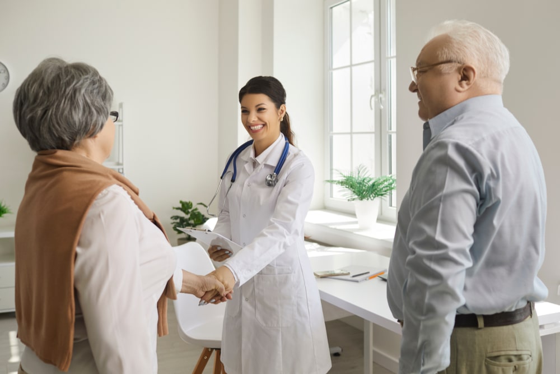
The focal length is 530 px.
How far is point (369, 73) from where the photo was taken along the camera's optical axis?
404cm

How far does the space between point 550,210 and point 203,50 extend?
3673 millimetres

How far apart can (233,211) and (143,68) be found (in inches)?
122

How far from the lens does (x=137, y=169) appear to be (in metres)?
4.89

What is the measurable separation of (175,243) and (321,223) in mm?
1795

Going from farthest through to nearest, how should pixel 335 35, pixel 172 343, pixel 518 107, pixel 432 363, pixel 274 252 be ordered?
pixel 335 35 → pixel 172 343 → pixel 518 107 → pixel 274 252 → pixel 432 363

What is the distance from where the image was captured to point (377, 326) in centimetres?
338

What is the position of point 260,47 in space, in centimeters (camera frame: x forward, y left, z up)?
(466, 17, 122)

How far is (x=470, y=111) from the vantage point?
1.20 m

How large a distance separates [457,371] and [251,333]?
3.22 ft

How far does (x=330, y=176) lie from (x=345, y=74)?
0.87 m

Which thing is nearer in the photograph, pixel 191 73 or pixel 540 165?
pixel 540 165

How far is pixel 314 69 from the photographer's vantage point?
4562 millimetres

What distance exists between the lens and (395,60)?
3.79m

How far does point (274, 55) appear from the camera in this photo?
4.41 metres

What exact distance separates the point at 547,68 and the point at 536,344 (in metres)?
1.44

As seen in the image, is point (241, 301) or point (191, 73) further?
point (191, 73)

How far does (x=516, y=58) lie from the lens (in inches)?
94.1

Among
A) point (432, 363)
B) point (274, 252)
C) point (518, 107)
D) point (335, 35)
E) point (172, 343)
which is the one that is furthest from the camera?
point (335, 35)

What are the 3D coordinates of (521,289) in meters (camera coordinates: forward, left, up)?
(1.18, -0.54, -0.23)

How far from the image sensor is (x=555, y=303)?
89.3 inches

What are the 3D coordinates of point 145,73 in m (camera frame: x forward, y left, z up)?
(4.87, 1.23, 1.04)

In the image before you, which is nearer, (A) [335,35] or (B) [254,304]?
(B) [254,304]
